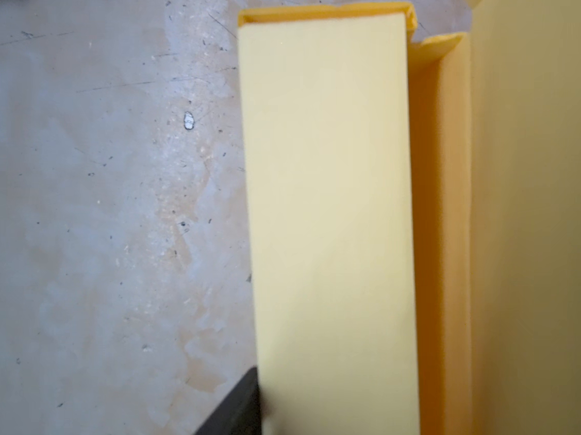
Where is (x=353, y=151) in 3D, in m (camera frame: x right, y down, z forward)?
(0.015, -0.014, 0.079)

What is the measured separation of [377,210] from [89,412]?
0.20 meters

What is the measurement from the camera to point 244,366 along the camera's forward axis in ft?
0.66

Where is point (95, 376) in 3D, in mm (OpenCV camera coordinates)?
(-94, 75, 214)

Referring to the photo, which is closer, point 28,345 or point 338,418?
point 338,418

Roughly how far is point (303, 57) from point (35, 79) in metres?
0.17

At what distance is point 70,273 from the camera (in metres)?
0.21

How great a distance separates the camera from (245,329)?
20.0cm

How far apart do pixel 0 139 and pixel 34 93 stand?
0.03m

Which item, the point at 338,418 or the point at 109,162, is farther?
the point at 109,162

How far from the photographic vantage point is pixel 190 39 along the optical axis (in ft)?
0.61

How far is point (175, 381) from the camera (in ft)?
0.68

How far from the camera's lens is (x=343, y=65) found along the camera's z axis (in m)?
0.08

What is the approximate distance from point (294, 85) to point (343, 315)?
5.2cm

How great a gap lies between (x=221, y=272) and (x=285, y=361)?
11.4 cm

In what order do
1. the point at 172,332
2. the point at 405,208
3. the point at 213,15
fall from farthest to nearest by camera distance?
the point at 172,332
the point at 213,15
the point at 405,208

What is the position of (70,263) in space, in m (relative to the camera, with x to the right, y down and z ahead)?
(-0.105, 0.020, 0.208)

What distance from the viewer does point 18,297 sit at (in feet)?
0.70

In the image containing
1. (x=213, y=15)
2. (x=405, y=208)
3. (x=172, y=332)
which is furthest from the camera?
(x=172, y=332)

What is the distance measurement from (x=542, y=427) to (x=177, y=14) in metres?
0.21

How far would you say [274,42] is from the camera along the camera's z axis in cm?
8.0

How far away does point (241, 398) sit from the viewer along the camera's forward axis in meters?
0.09

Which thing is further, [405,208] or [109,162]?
[109,162]
